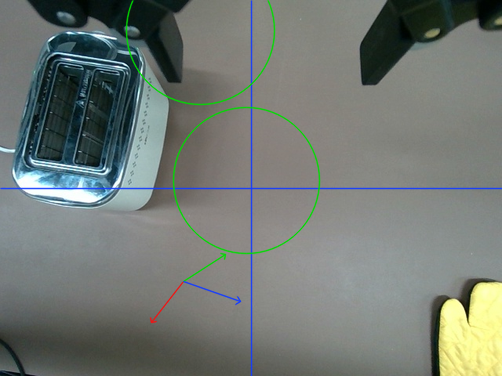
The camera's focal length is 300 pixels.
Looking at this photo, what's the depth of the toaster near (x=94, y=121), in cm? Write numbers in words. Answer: forty-four centimetres
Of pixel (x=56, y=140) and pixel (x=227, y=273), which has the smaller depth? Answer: pixel (x=56, y=140)
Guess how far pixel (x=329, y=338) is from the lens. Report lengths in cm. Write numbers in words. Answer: fifty-seven centimetres
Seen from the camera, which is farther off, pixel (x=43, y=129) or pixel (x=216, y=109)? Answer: pixel (x=216, y=109)
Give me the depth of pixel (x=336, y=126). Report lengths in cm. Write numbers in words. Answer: sixty-one centimetres
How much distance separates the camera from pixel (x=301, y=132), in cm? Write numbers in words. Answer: sixty centimetres
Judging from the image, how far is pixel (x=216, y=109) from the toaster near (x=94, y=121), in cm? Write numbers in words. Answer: twenty-four centimetres
